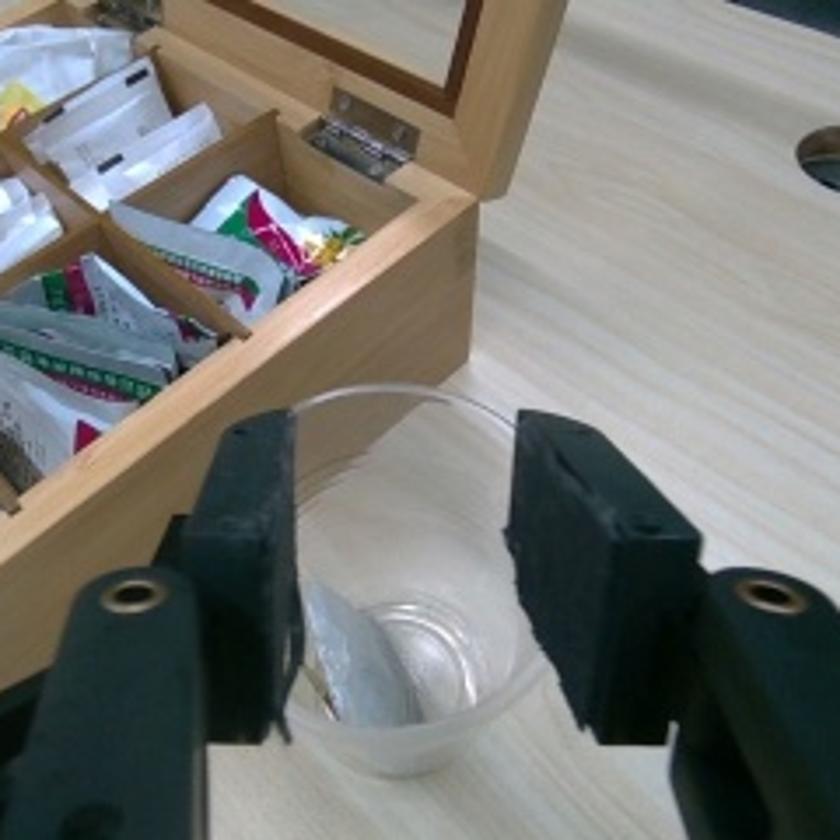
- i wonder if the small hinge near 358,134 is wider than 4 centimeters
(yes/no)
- No
